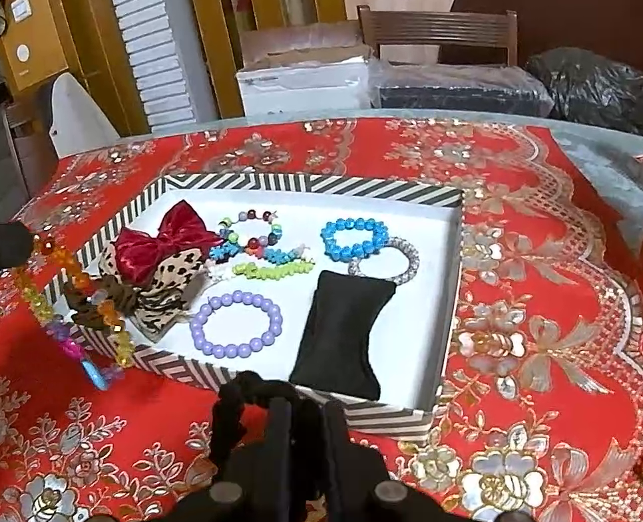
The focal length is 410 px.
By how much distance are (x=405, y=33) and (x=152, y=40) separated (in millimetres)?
760

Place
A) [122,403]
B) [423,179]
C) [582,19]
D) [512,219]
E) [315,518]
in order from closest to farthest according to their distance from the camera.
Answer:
[315,518]
[122,403]
[512,219]
[423,179]
[582,19]

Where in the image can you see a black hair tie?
(231,418)

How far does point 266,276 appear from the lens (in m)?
0.330

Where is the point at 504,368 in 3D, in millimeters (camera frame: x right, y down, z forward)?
(119, 66, 239)

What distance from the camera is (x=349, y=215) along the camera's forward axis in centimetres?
39.0

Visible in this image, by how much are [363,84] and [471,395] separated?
0.627 m

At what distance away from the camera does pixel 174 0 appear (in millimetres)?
1028

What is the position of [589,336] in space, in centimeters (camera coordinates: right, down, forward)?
(19.6, 4.9, 24.7)

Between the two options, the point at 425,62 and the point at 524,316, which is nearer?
the point at 524,316

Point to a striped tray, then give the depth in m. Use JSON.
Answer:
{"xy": [317, 182], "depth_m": 0.390}

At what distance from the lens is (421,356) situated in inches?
9.99

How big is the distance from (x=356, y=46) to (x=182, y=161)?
21.61 inches

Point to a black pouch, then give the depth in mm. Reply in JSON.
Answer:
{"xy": [344, 328], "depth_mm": 233}

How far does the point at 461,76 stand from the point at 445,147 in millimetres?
312

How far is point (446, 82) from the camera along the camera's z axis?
68.2 cm

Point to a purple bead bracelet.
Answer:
[237, 325]

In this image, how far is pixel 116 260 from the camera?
1.096 feet

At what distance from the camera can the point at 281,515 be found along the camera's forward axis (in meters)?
0.069

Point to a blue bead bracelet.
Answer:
(354,242)

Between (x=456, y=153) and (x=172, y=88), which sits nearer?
(x=456, y=153)

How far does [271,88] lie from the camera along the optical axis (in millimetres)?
742
